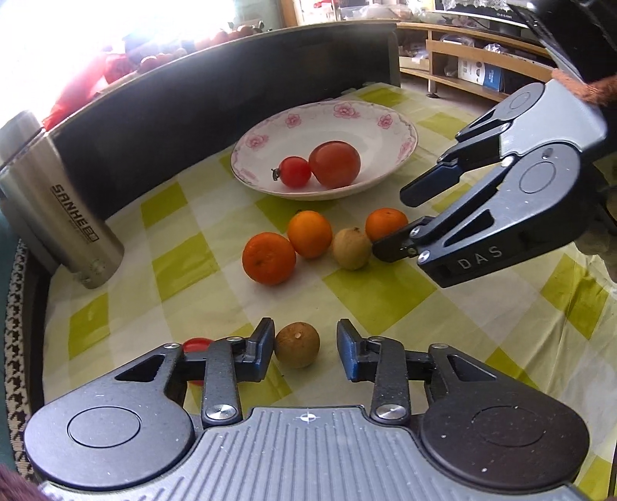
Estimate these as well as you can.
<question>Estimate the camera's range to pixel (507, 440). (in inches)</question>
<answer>1.6 inches or so.</answer>
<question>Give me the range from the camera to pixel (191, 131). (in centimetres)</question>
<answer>The depth is 30.5 centimetres.</answer>
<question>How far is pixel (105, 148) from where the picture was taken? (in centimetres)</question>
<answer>24.9 centimetres, roughly.</answer>
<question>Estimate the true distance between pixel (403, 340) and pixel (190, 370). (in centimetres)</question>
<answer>My estimate is 11.8 centimetres.</answer>
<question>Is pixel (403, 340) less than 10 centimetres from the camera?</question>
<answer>no</answer>
